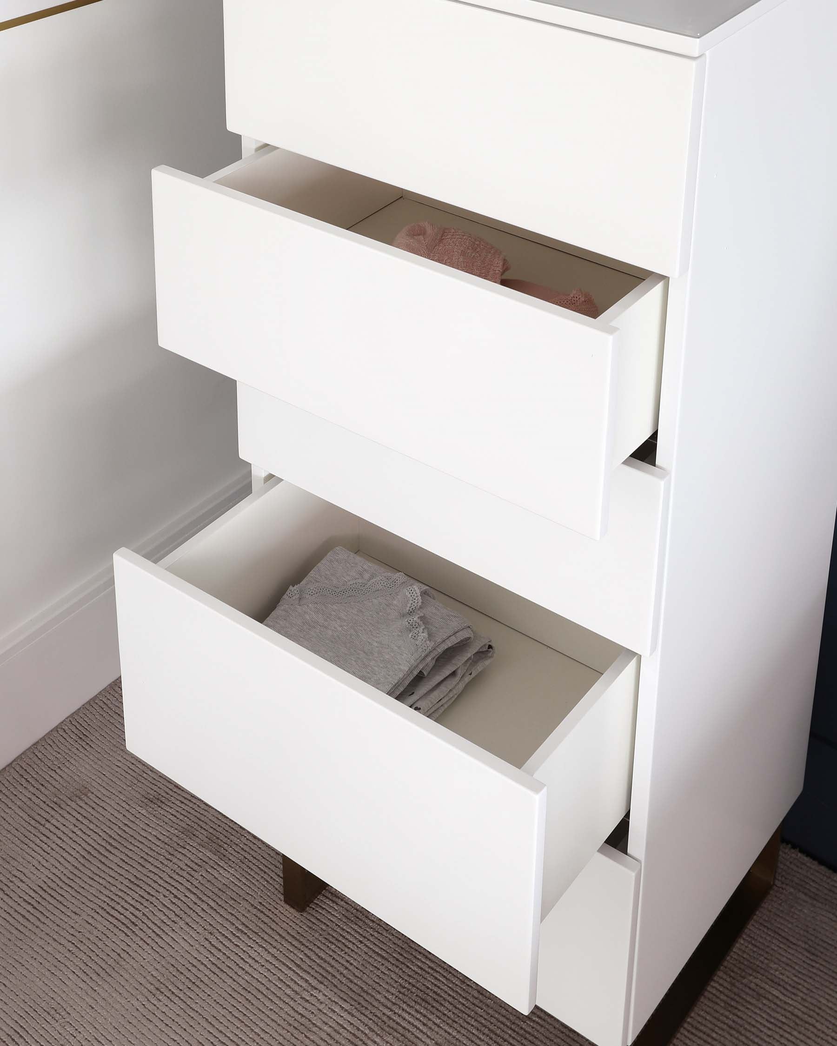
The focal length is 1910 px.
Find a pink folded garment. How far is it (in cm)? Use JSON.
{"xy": [453, 249], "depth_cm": 186.3}
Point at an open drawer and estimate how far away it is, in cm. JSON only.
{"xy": [369, 752], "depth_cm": 175.0}
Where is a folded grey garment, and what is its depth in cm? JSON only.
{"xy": [382, 631], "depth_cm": 204.1}
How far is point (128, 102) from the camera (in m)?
2.299
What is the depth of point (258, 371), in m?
1.788
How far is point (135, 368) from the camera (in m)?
2.474
